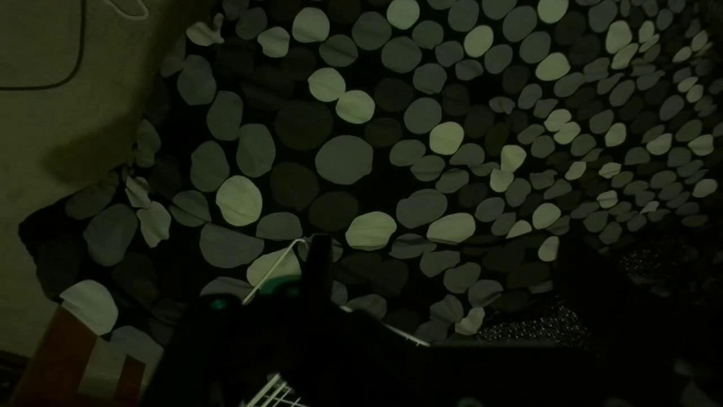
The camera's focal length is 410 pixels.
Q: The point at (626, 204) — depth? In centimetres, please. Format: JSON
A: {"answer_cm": 82}
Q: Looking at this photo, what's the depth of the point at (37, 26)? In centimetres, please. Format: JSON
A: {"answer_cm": 110}
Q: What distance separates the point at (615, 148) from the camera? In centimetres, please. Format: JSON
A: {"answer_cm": 72}
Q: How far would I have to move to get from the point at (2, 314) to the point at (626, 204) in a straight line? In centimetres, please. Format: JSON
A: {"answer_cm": 209}
